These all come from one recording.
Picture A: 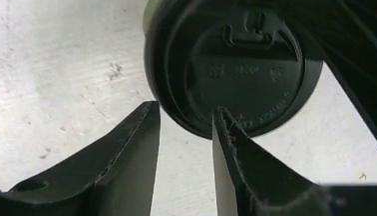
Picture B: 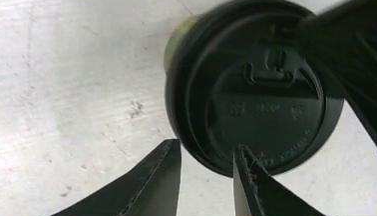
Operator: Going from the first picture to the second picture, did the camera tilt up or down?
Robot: up
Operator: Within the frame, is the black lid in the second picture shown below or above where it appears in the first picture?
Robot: below
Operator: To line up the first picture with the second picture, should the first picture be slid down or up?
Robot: down
